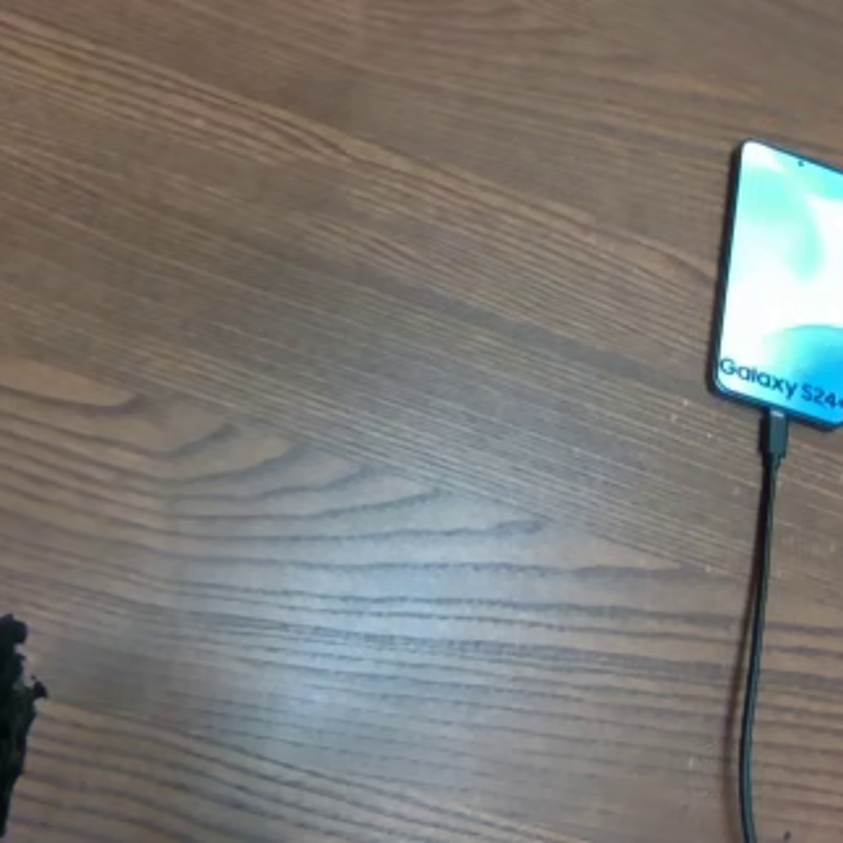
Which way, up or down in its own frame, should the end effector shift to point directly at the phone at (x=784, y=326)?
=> down
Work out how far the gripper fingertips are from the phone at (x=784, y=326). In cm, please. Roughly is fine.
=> 39
